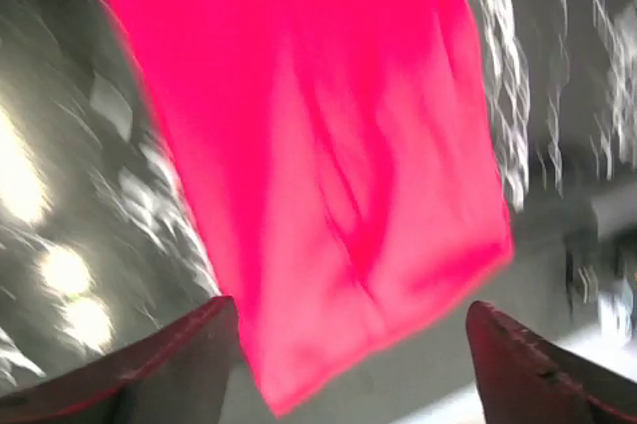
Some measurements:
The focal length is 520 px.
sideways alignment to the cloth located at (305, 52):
left 2.9 centimetres
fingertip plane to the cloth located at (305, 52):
18.4 centimetres
